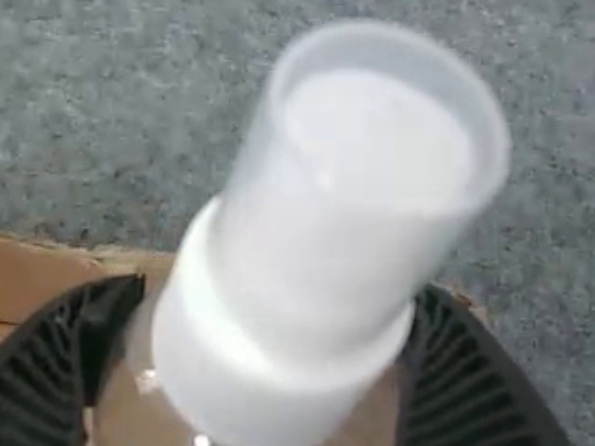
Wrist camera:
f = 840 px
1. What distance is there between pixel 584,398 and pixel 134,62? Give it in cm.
19.6cm
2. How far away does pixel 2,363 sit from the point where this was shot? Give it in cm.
10.2cm
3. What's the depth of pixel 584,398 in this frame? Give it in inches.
10.9in
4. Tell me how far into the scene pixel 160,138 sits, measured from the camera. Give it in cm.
29.9cm
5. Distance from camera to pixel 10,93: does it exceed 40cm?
no
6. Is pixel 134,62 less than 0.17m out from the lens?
no
